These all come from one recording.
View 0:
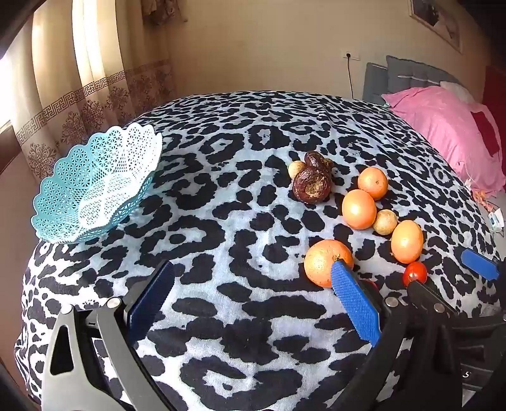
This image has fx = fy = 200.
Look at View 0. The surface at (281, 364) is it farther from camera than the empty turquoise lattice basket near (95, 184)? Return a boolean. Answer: False
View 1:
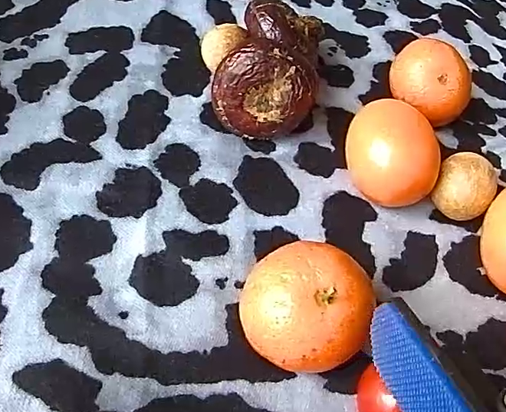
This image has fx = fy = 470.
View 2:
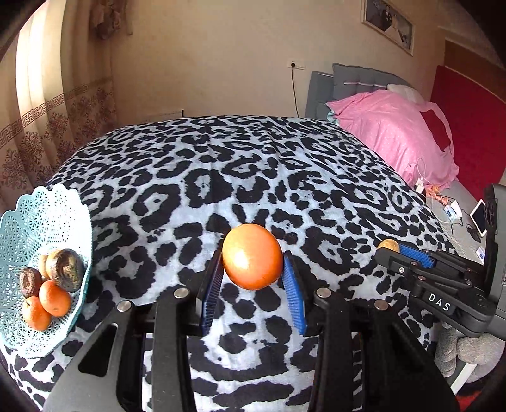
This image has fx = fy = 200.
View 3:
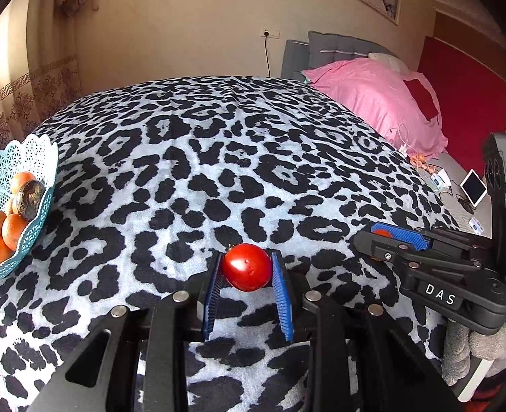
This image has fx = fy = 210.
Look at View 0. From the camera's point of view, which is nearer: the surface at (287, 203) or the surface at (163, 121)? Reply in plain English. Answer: Of the surface at (287, 203) and the surface at (163, 121), nearest the camera position is the surface at (287, 203).
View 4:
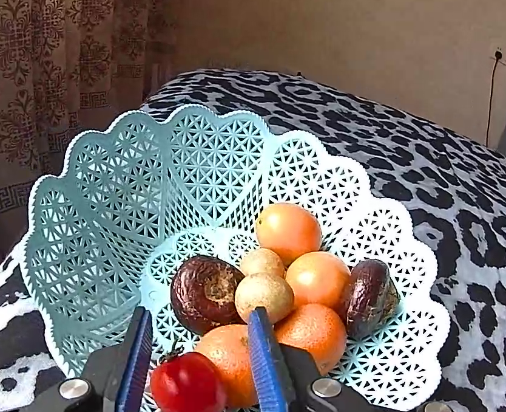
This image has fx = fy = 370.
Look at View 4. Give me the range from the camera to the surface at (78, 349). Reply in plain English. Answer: The camera's distance to the surface at (78, 349) comes out to 4.6 inches.
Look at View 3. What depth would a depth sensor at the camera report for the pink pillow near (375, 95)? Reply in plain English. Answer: Along the camera's viewing axis, the pink pillow near (375, 95) is 36.7 inches out.
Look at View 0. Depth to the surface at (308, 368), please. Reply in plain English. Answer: The camera's distance to the surface at (308, 368) comes out to 3.7 inches.
